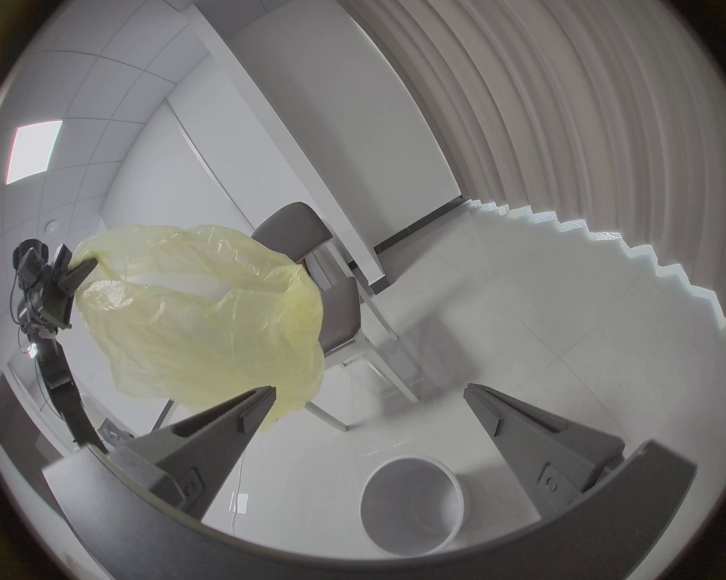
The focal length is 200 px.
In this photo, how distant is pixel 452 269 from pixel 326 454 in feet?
3.893

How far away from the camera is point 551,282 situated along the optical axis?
68.6 centimetres

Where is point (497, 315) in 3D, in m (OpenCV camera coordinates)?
(0.570, 0.108, 0.764)

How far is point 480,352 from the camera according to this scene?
69.1cm

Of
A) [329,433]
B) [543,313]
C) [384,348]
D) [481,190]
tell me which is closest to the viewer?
[543,313]

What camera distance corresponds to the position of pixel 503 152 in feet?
3.222

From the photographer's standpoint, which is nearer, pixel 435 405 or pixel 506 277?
pixel 435 405

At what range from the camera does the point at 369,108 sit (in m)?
1.465

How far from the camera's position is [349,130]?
154.9cm

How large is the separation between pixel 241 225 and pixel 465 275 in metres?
2.109

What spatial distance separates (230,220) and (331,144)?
1.285 metres

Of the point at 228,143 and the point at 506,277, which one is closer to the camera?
the point at 506,277

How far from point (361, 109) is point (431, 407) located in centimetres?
223.3

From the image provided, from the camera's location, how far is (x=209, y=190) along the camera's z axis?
1693 millimetres

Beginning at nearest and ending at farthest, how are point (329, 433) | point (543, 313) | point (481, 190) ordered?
point (543, 313) < point (329, 433) < point (481, 190)

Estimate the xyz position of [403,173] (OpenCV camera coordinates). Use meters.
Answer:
(0.379, -1.099, 1.746)

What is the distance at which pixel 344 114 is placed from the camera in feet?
4.850

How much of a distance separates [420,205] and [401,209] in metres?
0.201

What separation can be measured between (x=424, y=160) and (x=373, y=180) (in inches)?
21.28

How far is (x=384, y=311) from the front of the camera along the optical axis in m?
1.272

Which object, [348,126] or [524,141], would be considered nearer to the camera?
[524,141]

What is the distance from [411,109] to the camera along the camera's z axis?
4.873ft

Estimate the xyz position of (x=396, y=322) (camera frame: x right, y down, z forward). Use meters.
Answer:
(0.189, 0.180, 1.126)
